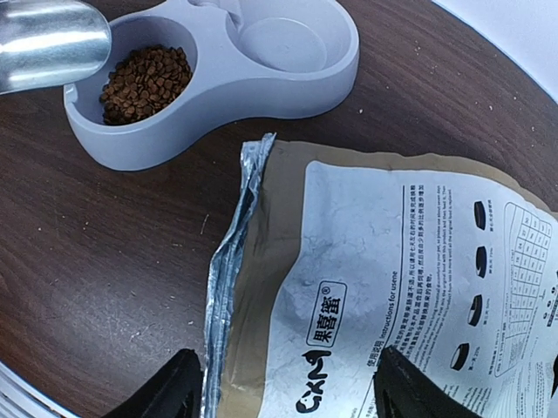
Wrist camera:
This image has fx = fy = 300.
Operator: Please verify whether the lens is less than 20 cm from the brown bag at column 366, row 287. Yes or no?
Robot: Yes
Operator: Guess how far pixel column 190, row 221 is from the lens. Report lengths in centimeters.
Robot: 25.0 cm
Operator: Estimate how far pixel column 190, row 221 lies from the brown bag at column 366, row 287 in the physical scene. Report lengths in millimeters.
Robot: 165 mm
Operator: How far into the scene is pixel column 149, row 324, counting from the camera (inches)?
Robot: 9.0 in
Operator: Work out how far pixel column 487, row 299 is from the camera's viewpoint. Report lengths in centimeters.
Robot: 13.4 cm
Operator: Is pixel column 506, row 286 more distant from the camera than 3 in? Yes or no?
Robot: Yes
